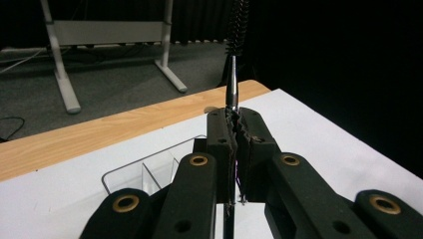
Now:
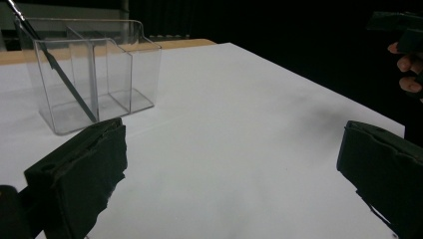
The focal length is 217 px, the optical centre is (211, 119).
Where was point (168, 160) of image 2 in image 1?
out of view
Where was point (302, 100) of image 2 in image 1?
[362, 180]
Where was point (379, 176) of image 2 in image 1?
on the gripper
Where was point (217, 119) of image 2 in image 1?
hidden
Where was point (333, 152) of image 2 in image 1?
out of view
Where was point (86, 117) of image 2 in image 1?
out of view
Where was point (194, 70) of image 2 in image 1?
hidden
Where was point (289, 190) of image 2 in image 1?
out of view
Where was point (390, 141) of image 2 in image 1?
on the gripper
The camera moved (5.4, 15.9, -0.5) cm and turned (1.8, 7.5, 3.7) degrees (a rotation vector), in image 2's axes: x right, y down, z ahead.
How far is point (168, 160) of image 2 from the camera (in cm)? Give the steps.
Match in image 1: out of view, so can't triangulate
Estimated depth ≈ 23.6 cm
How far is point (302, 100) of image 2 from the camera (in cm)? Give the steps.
Match in image 1: (362, 180)
Lens distortion: small
Without the rotation = (362, 180) rotated by (-1.8, -7.5, -3.7) degrees = (328, 174)
Parallax in y = 174 - 100 = 74 px
Pixels from centre = 174 - 119 = 55 px
Depth = (focal length * move down - pixels from centre * move ahead) / parallax = (217 * 15.9 - 55 * (-0.5)) / 74 = (3450.3 - (-27.5)) / 74 = 3477.8 / 74 = 47.0 cm
